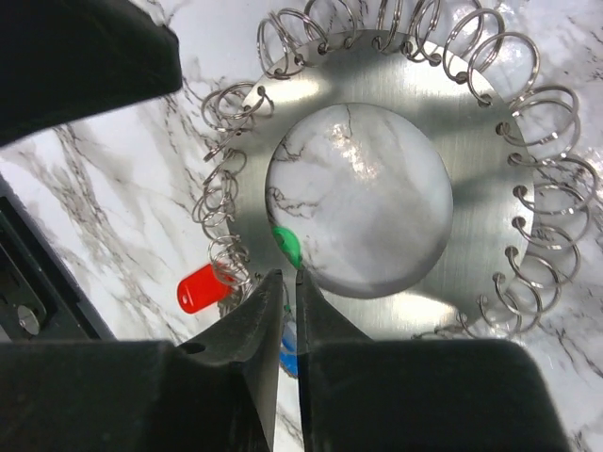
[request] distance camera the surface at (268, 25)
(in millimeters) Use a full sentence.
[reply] The scene depth at the surface at (268, 25) is 160mm.
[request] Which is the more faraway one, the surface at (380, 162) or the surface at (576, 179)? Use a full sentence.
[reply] Between the surface at (380, 162) and the surface at (576, 179), the one lying at greater depth is the surface at (380, 162).
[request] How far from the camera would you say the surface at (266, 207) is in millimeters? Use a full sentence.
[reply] The z-distance from the camera to the surface at (266, 207) is 188mm.
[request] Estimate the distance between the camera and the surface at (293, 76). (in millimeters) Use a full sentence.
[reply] The image puts the surface at (293, 76) at a depth of 162mm.
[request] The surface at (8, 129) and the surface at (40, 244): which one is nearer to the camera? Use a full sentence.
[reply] Between the surface at (8, 129) and the surface at (40, 244), the one more in the foreground is the surface at (8, 129).
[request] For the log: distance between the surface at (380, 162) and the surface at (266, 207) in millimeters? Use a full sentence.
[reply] The distance of the surface at (380, 162) from the surface at (266, 207) is about 63mm.
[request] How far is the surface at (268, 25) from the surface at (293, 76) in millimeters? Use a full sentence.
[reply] The vector from the surface at (268, 25) to the surface at (293, 76) has a length of 24mm.
